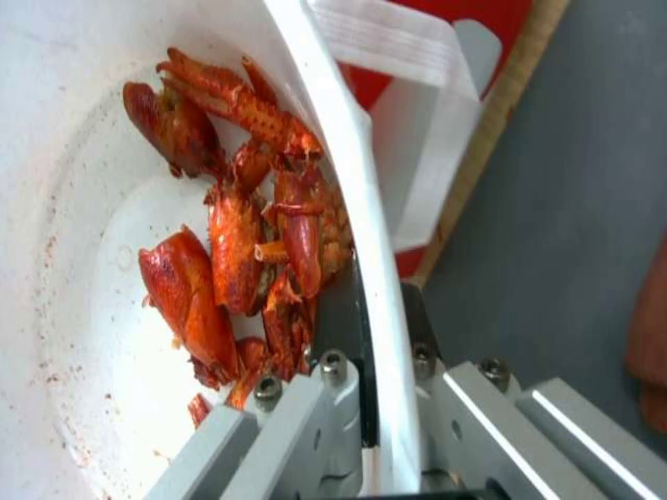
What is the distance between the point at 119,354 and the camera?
196 mm

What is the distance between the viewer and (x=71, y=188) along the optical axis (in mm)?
187

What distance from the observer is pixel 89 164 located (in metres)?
0.185

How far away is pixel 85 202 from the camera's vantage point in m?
0.189

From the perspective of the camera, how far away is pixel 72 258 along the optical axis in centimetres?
19.2

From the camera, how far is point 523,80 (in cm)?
30.3

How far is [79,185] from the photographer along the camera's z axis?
0.187 meters

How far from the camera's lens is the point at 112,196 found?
18.9 centimetres
